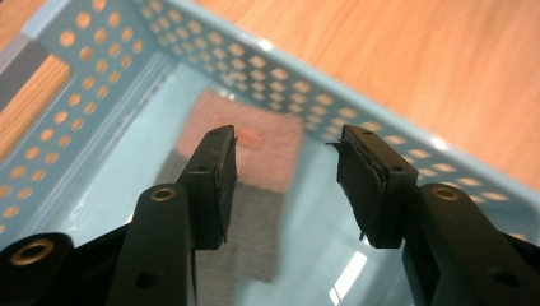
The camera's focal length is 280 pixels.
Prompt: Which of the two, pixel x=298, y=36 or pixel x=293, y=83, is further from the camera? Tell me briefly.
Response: Pixel x=298, y=36 is farther.

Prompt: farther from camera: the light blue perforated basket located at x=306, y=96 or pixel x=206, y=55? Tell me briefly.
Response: Looks like pixel x=206, y=55.

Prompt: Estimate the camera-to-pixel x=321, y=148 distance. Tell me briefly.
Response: It's 22.4 cm away.

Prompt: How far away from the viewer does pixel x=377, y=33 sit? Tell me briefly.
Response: I'd estimate 24.6 cm.

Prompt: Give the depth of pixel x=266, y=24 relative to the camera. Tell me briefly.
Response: 24.9 cm.

